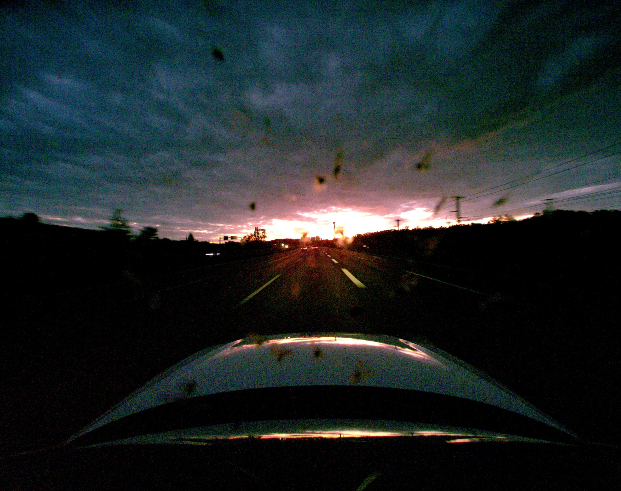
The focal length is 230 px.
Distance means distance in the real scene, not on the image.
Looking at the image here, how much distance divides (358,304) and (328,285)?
125 inches

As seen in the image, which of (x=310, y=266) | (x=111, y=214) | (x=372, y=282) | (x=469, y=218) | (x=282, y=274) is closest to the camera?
(x=372, y=282)

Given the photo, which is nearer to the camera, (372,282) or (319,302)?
(319,302)

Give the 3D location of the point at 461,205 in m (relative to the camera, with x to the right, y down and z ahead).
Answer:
(31.79, -8.37, 50.55)

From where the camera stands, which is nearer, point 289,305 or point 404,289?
point 289,305

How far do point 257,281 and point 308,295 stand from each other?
4272mm

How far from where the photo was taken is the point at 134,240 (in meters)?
45.9

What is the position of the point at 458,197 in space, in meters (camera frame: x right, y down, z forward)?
(31.41, -10.04, 50.72)

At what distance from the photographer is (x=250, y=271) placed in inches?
610

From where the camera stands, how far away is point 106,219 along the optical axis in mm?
43432

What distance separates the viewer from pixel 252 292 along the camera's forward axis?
8021mm

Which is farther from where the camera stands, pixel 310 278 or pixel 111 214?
pixel 111 214

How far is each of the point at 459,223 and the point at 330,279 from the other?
50613 millimetres

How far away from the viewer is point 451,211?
50.9 m

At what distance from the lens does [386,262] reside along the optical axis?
64.8ft

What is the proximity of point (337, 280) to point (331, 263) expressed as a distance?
10163 mm

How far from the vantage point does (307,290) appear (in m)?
8.14

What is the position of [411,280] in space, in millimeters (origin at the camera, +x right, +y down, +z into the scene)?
(4055, 1524, 9805)

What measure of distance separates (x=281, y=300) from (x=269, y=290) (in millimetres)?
1768

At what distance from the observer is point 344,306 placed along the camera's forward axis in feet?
19.2

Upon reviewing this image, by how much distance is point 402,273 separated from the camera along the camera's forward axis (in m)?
12.5

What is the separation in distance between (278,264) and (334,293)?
1399cm

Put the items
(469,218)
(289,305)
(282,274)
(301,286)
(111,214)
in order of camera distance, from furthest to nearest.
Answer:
(469,218) > (111,214) > (282,274) > (301,286) > (289,305)
